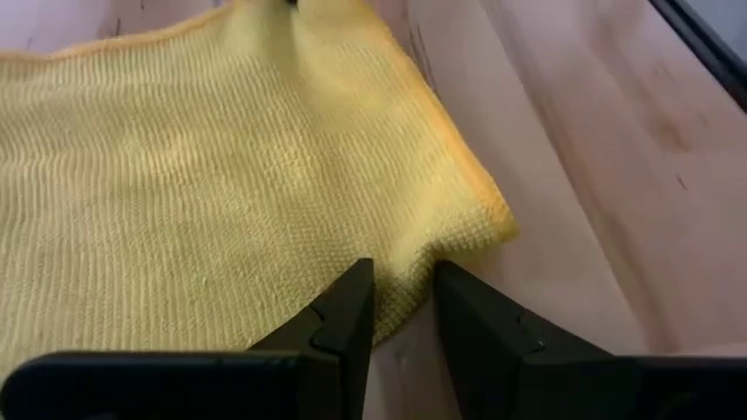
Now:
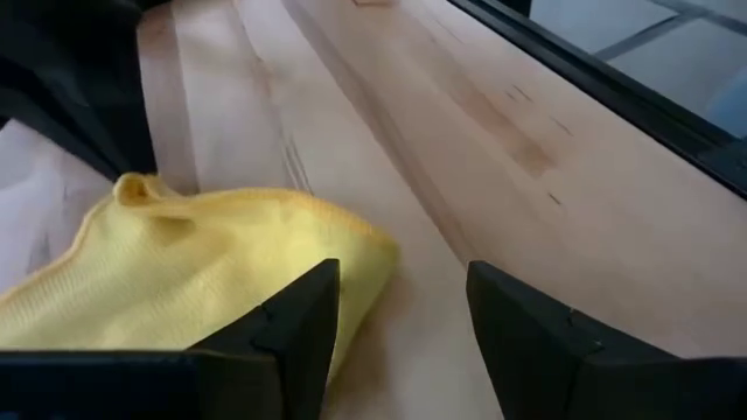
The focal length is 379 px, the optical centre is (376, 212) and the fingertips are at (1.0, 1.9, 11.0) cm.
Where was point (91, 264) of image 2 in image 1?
[187, 58]
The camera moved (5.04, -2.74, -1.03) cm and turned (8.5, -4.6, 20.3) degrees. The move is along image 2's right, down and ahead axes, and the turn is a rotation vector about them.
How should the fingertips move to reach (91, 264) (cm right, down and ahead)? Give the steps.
Match in image 1: (187, 58)
Lens distortion: small
Corrected for the turn = (187, 58) rotated by (-8.5, 4.6, -20.3) degrees = (200, 187)
Parallax in x = 200 − 91 = 109 px
Pixels from centre = 200 − 376 = -176 px
Depth = (focal length × move right − pixels from centre × move ahead) ÷ parallax = (379 × 5.04 − (-176) × (-1.03)) ÷ 109 = (1910.16 − 181.28) ÷ 109 = 1728.88 ÷ 109 = 15.9 cm
Right of the camera = (x − centre x) × depth ÷ focal length = (91 − 376) × 15.9 ÷ 379 = -12.0 cm
Down from the camera = (y − centre y) × depth ÷ focal length = (264 − 212) × 15.9 ÷ 379 = 2.2 cm
Offset = (right, down, depth) − fingertips = (-12.0, 2.2, 15.9) − (1.0, 1.9, 11.0) = (-13.0, 0.3, 4.9) cm
Between the fingers? no
